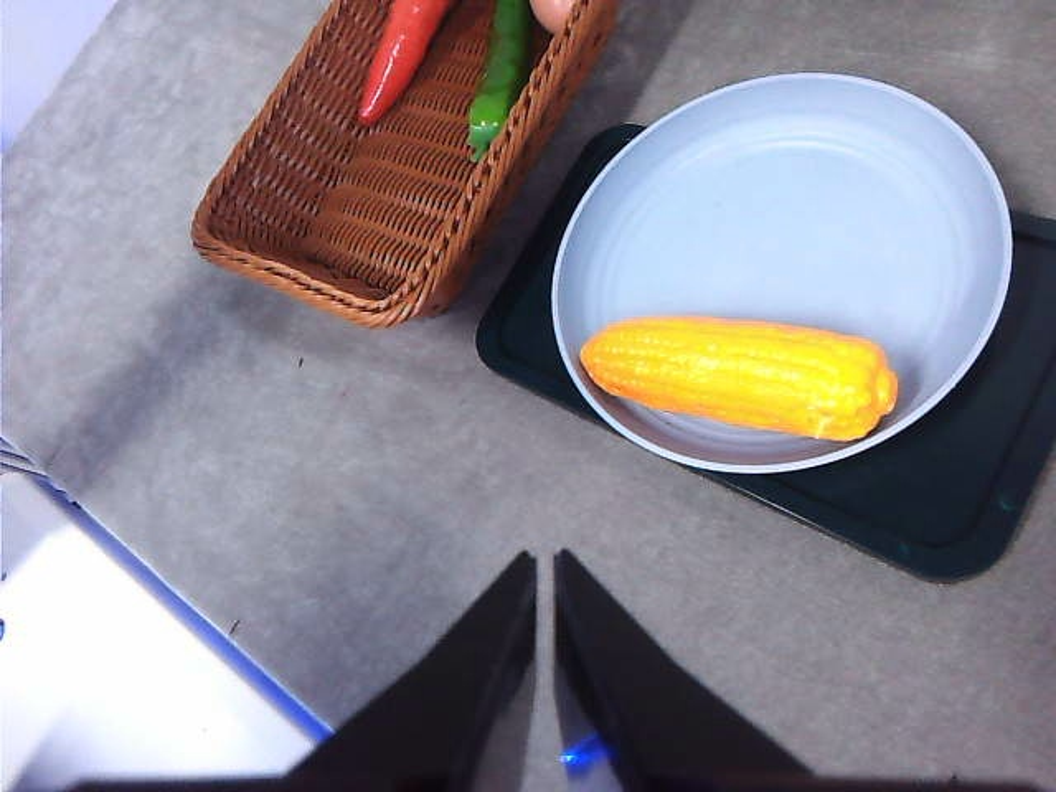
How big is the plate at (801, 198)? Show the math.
True size: about 19.2 cm
Opposite edges: (555, 273), (1008, 273)
Size in the image = 1008 - 555 = 453 px
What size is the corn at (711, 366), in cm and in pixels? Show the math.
True size: about 13.2 cm
Opposite edges: (585, 346), (896, 396)
Size in the image = sqrt((896 - 585)^2 + (396 - 346)^2) = 315 px
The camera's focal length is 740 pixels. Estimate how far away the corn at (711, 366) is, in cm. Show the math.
Depth = focal length * true size / size in the image = 740 * 13.2 / 315 = 31.0 cm
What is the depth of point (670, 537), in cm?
33.6
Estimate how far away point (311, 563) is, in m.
0.405
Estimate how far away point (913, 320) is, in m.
0.318
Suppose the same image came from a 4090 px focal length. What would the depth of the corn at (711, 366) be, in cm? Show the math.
Depth = focal length * true size / size in the image = 4090 * 13.2 / 315 = 171.4 cm
